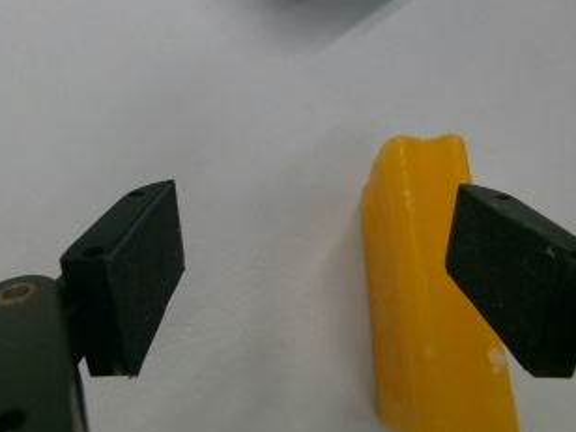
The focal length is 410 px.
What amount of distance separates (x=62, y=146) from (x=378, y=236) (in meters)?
0.172

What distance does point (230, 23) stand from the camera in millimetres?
247

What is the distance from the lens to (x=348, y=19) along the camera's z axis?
24.9 cm

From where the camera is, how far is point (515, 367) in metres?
0.185

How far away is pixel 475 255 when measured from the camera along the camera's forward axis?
96mm

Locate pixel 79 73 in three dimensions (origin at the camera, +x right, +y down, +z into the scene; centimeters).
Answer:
(-12.0, -8.2, 23.3)

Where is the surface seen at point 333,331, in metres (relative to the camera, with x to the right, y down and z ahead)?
(0.021, 0.054, 0.188)

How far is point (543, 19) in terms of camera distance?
25.0 cm

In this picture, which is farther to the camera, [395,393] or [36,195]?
[36,195]

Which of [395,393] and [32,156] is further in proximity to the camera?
[32,156]

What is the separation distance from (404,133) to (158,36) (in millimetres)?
157

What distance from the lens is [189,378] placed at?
180 millimetres

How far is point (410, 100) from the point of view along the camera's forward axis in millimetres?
231

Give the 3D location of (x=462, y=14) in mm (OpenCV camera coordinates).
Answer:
(108, -125, 250)

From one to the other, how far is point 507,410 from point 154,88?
222 millimetres

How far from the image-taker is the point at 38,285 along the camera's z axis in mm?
73

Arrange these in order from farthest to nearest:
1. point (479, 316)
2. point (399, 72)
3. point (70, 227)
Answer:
point (399, 72) → point (70, 227) → point (479, 316)

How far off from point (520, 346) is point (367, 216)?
11.1cm

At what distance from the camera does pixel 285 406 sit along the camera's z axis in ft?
0.580

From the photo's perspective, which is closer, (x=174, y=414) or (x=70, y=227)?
(x=174, y=414)

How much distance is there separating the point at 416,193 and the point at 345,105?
0.102 meters

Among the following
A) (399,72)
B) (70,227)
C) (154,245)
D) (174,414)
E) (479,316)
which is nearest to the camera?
(154,245)

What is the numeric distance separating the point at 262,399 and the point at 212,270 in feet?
0.207
